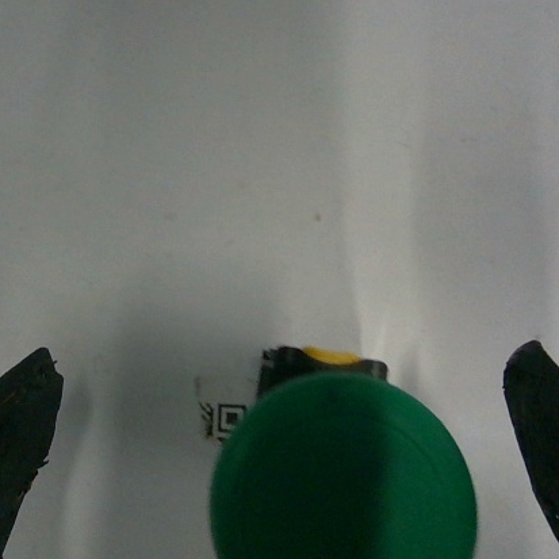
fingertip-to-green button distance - 2.7 cm
